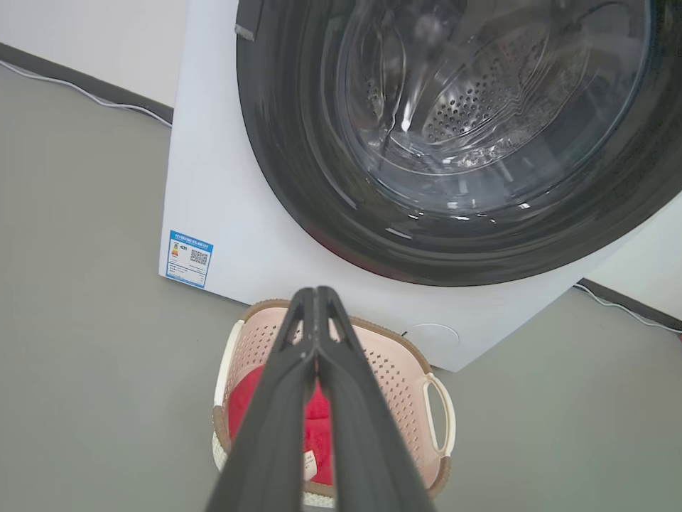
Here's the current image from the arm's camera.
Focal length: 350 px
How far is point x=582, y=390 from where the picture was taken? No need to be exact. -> about 38 in
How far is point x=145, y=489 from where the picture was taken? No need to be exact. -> about 17 in
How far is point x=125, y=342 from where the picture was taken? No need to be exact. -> about 22 in
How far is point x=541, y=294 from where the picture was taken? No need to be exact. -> about 23 in
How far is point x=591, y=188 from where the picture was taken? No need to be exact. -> about 17 in
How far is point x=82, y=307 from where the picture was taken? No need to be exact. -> about 22 in
